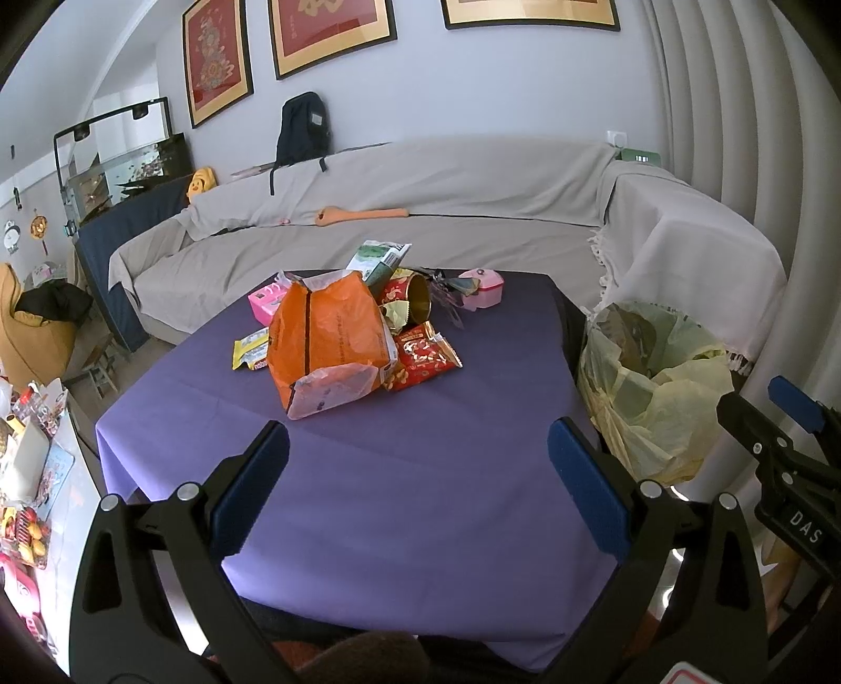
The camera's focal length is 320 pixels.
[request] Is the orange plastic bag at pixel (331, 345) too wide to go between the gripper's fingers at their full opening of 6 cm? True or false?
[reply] True
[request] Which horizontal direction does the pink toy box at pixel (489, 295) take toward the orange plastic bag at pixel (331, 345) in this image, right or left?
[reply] Left
